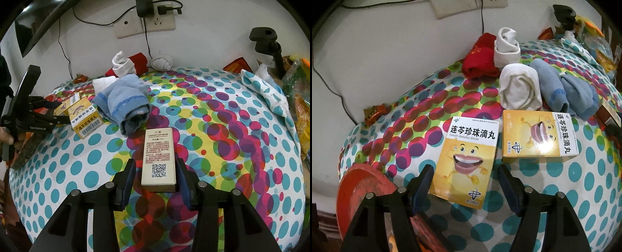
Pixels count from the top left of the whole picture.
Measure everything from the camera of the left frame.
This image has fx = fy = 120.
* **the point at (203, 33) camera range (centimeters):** 21.8
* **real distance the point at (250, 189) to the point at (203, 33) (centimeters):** 35.1
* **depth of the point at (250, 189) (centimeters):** 9.7
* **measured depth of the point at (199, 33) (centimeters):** 22.0
